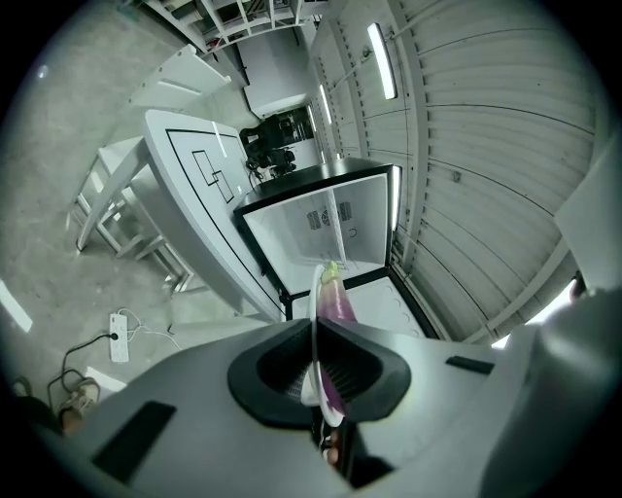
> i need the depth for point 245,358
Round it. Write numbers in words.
five centimetres
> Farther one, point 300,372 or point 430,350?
point 300,372
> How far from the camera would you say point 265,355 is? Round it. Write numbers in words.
six centimetres
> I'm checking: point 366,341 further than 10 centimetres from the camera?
no
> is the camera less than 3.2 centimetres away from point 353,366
no
